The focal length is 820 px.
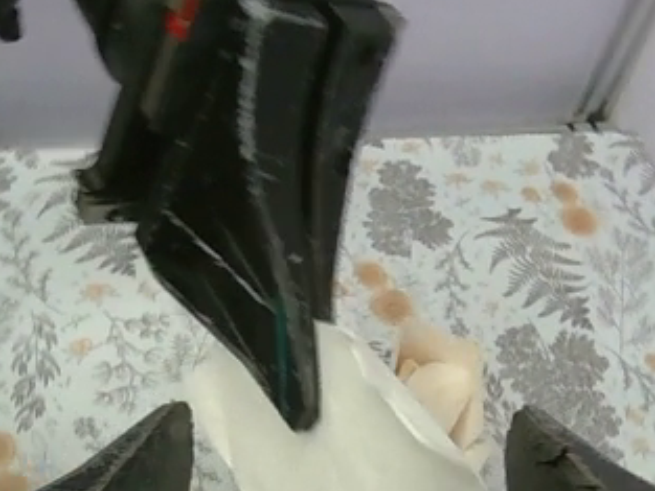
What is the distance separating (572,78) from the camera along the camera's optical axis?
96.9cm

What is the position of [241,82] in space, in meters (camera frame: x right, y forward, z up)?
(-0.024, 0.235, 0.045)

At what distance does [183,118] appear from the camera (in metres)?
0.24

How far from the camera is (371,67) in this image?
0.807 feet

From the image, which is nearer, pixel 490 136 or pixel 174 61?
pixel 174 61

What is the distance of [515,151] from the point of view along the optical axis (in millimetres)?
901

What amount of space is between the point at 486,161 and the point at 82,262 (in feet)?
1.40

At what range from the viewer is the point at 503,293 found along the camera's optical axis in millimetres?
769

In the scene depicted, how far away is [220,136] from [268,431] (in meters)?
0.10

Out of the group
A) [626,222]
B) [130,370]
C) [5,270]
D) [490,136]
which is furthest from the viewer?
[490,136]

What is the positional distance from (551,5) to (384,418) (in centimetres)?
75.2

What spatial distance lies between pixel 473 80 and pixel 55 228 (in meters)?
0.48

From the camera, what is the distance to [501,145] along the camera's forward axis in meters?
0.90

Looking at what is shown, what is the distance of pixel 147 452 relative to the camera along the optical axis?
119 mm

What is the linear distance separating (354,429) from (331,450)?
13 millimetres

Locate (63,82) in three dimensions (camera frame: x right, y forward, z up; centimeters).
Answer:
(-25.7, 82.8, 15.7)

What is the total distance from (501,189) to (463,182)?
4.0 centimetres

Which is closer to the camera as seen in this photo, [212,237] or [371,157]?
[212,237]

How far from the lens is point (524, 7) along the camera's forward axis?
87.4cm

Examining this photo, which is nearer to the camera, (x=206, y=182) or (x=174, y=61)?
(x=174, y=61)

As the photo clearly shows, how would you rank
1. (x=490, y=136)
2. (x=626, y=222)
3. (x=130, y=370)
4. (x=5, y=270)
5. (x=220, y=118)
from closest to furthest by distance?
1. (x=220, y=118)
2. (x=130, y=370)
3. (x=5, y=270)
4. (x=626, y=222)
5. (x=490, y=136)

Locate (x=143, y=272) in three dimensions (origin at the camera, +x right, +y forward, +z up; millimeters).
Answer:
(-162, 731, -25)

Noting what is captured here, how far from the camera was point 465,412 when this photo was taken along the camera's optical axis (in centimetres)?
55.4
